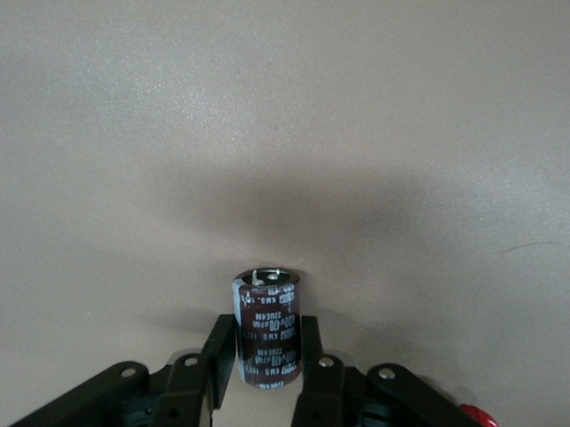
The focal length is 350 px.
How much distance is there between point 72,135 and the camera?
0.523ft

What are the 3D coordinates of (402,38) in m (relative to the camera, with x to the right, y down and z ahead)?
(0.051, -0.080, 0.153)

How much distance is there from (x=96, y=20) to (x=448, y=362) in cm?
23.6

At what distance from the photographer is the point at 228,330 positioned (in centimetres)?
14.8

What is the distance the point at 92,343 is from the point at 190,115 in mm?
127

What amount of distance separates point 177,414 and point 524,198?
0.567 feet

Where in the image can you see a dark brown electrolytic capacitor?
(266, 307)

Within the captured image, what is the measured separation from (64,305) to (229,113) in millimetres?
127

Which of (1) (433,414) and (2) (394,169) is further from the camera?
(2) (394,169)

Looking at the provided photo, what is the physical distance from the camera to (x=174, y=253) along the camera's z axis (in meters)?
0.169

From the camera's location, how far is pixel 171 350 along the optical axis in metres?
0.177

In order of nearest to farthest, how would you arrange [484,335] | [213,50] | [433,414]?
1. [433,414]
2. [213,50]
3. [484,335]

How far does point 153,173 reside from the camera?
163 millimetres

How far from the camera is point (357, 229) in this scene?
168 mm

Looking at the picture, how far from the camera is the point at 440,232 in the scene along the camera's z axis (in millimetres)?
168

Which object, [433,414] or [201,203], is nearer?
[433,414]

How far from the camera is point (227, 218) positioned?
0.166m

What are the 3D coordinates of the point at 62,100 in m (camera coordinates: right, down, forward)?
(-0.103, -0.054, 0.157)
